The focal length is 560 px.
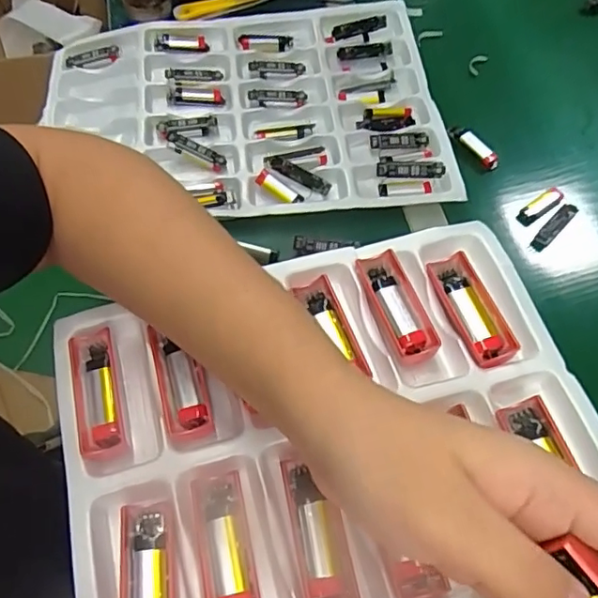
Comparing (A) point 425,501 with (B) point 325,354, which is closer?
(A) point 425,501

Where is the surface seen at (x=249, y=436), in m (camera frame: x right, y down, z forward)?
(-0.030, 0.081, 0.332)

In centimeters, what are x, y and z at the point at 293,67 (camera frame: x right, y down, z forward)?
(-0.7, -29.0, 69.2)

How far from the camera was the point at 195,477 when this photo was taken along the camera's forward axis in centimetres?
31.8

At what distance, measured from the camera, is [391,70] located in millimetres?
695

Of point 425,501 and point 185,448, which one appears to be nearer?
point 425,501

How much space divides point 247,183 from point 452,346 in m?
0.32

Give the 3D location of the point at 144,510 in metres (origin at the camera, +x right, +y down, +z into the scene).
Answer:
(-0.087, 0.118, 0.311)

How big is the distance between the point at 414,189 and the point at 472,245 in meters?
0.21

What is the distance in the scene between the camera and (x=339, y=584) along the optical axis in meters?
0.30

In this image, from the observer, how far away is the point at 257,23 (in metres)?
0.72

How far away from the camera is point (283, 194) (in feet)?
1.95

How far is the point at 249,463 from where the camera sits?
32.9 cm

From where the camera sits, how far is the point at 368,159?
2.045 ft

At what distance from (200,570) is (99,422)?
104 mm

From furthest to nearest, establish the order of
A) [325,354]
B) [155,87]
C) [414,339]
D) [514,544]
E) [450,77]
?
[450,77]
[155,87]
[414,339]
[325,354]
[514,544]

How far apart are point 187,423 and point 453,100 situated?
57.4 cm

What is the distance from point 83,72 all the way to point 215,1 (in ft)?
0.70

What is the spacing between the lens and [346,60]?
2.309ft

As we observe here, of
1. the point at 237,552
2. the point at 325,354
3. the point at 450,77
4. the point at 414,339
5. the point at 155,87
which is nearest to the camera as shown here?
the point at 325,354

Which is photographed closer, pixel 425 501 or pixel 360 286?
pixel 425 501

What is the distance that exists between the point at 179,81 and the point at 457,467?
61.0 cm

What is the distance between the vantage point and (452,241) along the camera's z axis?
0.41m
